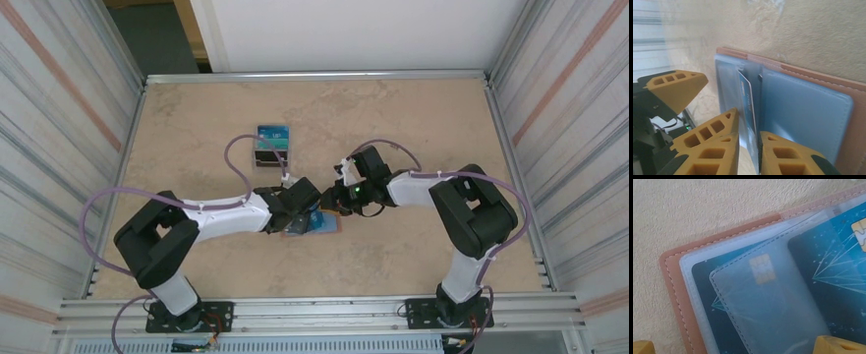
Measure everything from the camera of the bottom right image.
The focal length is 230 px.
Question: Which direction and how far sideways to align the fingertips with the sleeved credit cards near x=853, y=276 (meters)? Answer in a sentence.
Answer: The arm's lateral step to align the jaws with the sleeved credit cards near x=853, y=276 is 0.046 m right.

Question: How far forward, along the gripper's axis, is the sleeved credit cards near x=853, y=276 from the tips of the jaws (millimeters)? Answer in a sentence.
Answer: Along where the gripper points, the separation between its tips and the sleeved credit cards near x=853, y=276 is 9 mm.

